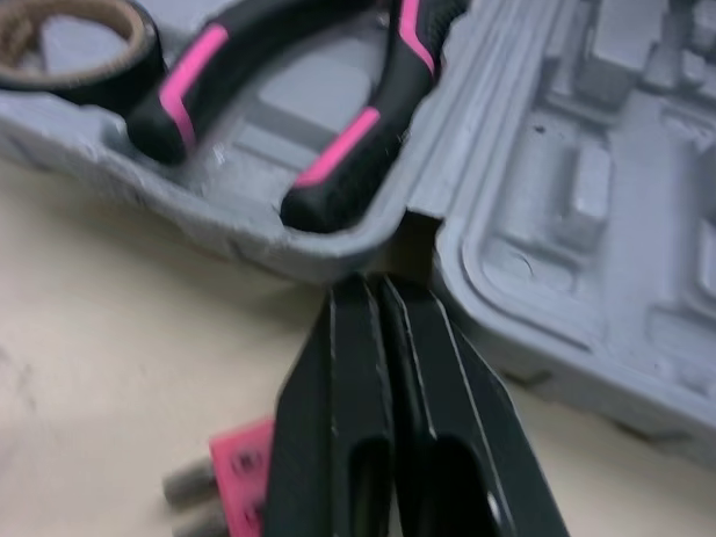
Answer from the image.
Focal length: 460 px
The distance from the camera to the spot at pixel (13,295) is 10 centimeters.
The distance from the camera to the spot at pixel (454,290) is 8 centimeters.
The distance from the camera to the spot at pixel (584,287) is 10 centimeters.
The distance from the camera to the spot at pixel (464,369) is 6 centimeters.
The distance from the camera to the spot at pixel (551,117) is 12 centimeters.
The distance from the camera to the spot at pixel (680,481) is 9 centimeters.
